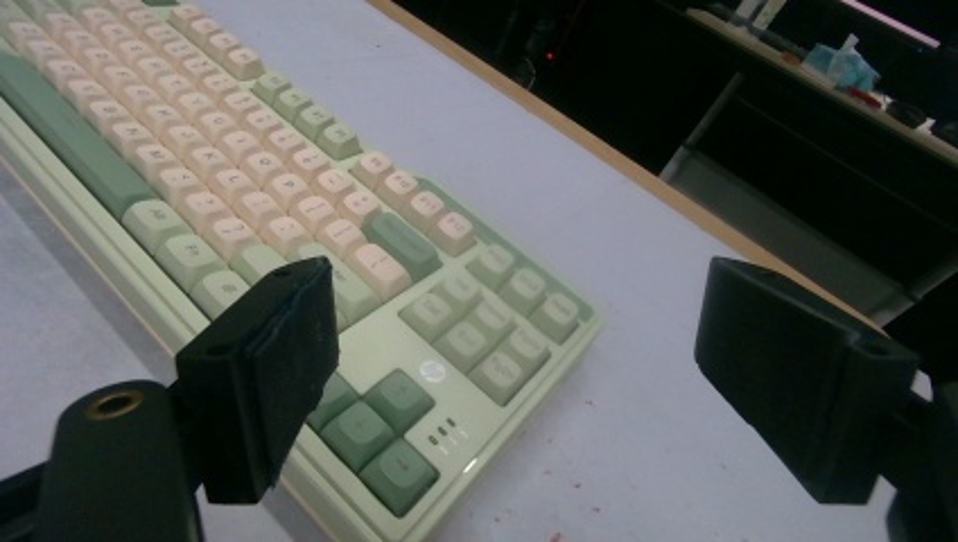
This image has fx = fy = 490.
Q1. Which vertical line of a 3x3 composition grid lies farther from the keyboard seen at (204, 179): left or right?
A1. right

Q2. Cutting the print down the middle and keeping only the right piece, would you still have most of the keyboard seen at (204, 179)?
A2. no

